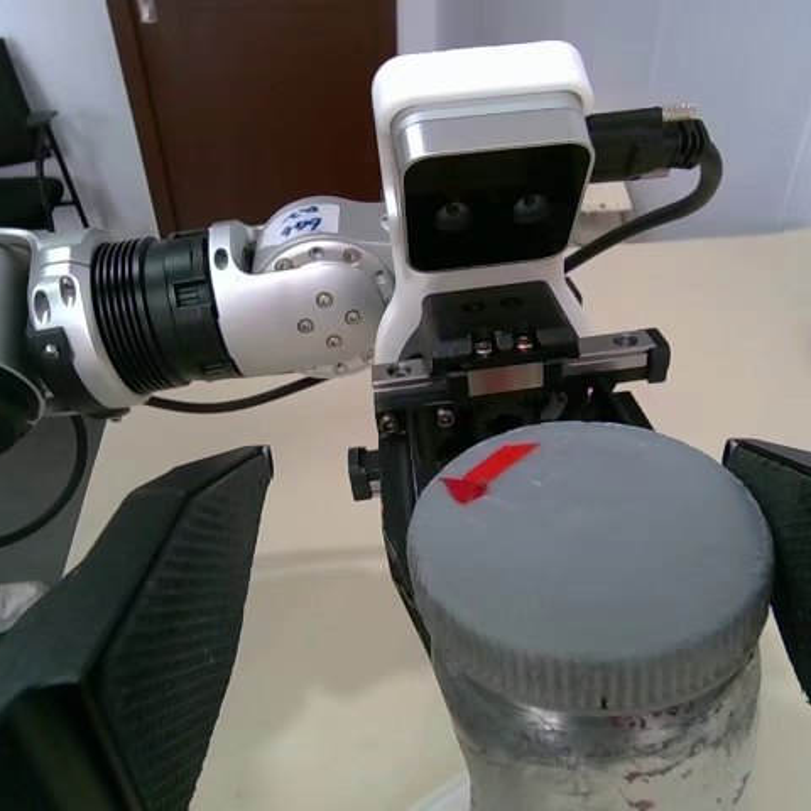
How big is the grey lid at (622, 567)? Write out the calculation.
Real size ≈ 4.3 cm
Edge pixels: (411, 567), (771, 567)
Apparent size = 771 - 411 = 360 px
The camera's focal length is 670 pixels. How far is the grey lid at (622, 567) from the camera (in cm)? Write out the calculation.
Depth = focal length × real size / apparent size = 670 × 4.3 / 360 = 8.0 cm
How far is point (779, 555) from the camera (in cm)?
8.6
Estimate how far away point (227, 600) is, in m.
0.082
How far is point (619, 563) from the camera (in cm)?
7.7
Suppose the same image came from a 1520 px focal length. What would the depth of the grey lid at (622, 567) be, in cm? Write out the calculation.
Depth = focal length × real size / apparent size = 1520 × 4.3 / 360 = 18.2 cm
